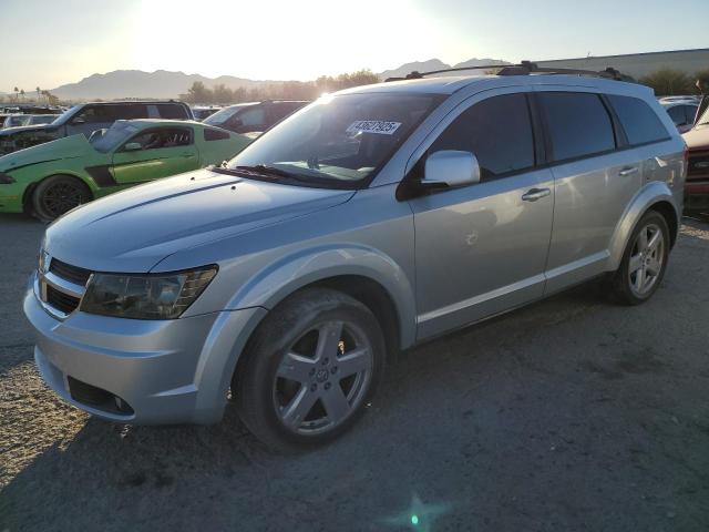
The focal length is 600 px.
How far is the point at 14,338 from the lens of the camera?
13.8 ft

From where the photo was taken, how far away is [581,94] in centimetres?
409

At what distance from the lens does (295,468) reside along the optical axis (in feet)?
8.99

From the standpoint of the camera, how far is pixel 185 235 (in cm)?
255

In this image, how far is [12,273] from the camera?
5.87 metres

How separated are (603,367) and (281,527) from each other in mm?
2262

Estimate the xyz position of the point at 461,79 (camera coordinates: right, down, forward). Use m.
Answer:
(0.64, -1.12, 3.62)

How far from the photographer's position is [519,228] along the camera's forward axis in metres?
3.48

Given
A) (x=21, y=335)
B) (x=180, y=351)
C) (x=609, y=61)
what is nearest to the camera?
(x=180, y=351)

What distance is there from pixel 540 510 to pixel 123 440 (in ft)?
6.43

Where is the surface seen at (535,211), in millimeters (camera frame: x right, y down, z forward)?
(1067, -323, 3551)

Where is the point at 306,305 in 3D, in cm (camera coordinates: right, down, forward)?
(-21, 17, 266)

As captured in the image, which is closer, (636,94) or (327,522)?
(327,522)

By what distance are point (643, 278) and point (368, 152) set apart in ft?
8.94

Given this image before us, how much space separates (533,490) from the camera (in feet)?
8.34

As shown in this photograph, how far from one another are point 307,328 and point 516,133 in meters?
1.85

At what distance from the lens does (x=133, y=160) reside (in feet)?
27.9

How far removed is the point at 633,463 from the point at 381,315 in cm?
133

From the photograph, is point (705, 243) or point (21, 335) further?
point (705, 243)

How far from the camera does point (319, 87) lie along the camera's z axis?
62375mm

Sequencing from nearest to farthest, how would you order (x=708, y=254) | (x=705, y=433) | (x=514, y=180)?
(x=705, y=433) → (x=514, y=180) → (x=708, y=254)

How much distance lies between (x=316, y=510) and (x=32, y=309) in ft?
5.33

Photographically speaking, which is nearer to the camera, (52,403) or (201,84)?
(52,403)
